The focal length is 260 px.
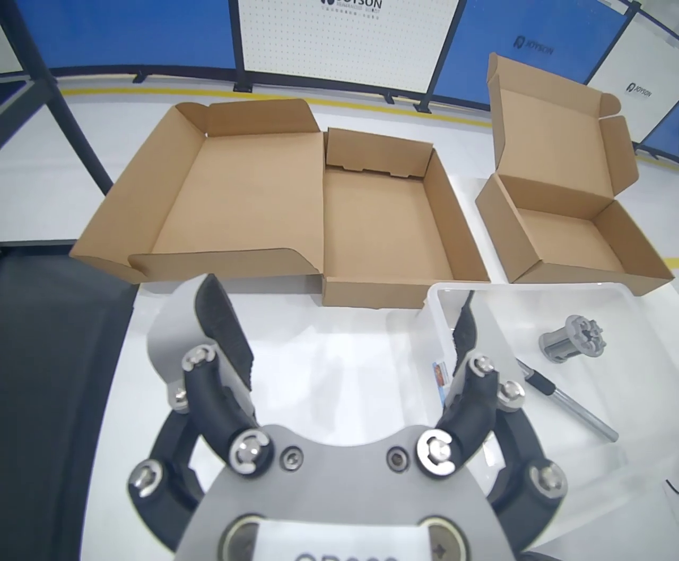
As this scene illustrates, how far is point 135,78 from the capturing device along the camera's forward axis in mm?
1691

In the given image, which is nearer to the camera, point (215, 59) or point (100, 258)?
point (100, 258)

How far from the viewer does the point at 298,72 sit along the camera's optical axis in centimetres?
183.6

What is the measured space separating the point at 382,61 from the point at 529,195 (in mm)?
2027

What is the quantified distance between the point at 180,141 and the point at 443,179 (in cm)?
44.2

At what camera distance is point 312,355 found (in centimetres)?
30.3

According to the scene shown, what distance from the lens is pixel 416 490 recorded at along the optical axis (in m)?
0.055

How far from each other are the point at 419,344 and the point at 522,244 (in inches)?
9.35

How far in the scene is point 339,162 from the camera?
19.38 inches

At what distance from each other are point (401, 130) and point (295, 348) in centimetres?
206.4

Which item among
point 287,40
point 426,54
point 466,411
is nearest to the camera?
point 466,411

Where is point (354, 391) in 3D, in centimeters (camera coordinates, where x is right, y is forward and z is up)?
(1.3, 28.9, -12.6)

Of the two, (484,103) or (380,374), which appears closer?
(380,374)

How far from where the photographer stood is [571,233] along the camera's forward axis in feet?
1.646

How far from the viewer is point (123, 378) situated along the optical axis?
257 millimetres

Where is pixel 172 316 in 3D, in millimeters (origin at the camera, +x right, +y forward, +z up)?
(-56, 81, -12)

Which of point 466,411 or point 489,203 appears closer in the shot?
point 466,411

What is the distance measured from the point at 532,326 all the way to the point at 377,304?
0.246 m

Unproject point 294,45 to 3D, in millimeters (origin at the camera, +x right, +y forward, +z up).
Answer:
(-347, 1684, 1638)

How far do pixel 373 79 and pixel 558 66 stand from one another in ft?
5.398

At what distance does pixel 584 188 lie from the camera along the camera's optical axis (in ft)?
1.571

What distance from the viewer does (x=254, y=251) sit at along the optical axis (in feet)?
0.784

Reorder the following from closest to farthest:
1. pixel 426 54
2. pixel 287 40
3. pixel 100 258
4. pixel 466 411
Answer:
pixel 466 411 → pixel 100 258 → pixel 287 40 → pixel 426 54
